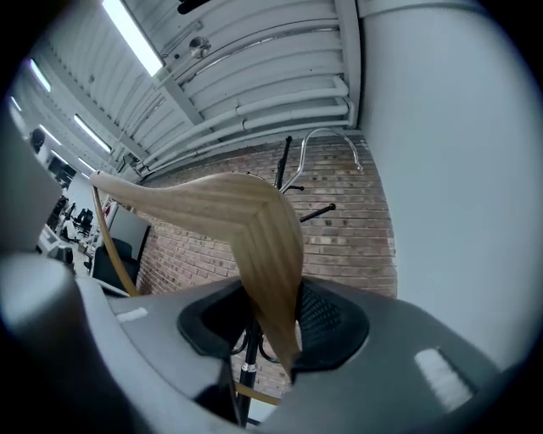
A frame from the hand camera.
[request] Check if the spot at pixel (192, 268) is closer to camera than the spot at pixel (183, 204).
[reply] no
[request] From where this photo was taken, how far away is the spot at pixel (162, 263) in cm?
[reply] 105.5 cm
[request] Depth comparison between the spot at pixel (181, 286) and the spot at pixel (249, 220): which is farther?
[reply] the spot at pixel (181, 286)
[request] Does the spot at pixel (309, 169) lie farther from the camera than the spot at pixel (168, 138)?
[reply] no
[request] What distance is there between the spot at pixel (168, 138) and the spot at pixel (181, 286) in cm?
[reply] 232.0 cm
